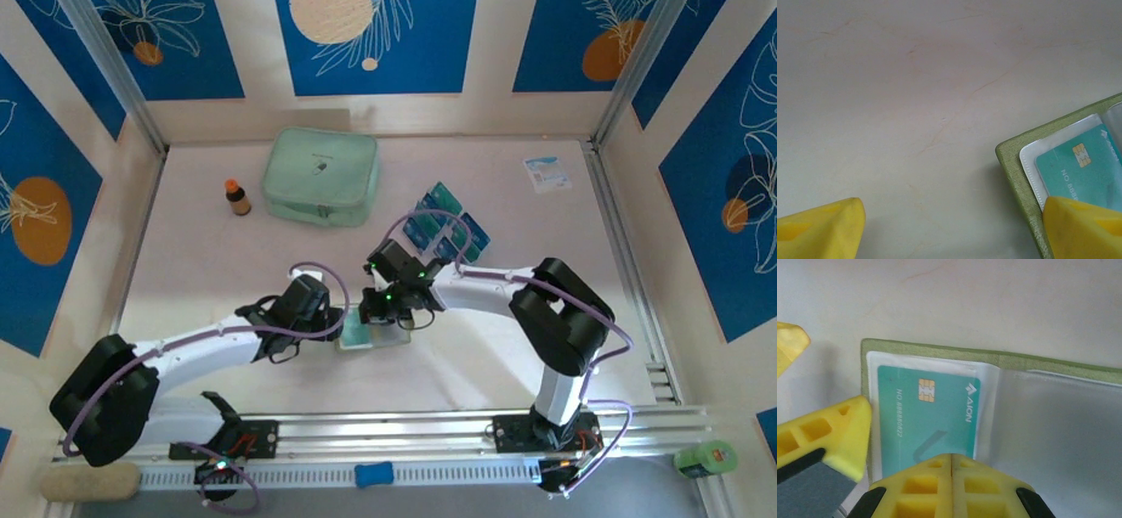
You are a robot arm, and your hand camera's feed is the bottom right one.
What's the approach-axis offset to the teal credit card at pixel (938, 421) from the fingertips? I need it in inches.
about 0.8 inches
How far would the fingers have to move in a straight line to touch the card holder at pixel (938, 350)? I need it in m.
about 0.057 metres
